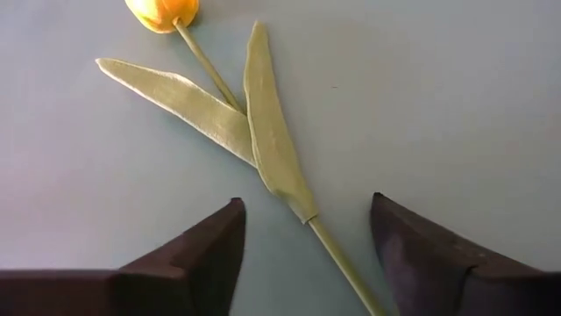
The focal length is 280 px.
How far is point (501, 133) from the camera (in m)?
0.11
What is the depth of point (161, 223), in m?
0.12
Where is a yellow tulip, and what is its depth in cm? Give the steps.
Position in the image: (159, 13)
Edges: (136, 16), (195, 16)
Span in the image = 195 - 136 = 59 px
Physical span: about 2.8 cm
Depth = focal length * physical span / span in the image = 280 * 2.8 / 59 = 13.3 cm
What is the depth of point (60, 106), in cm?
15.7
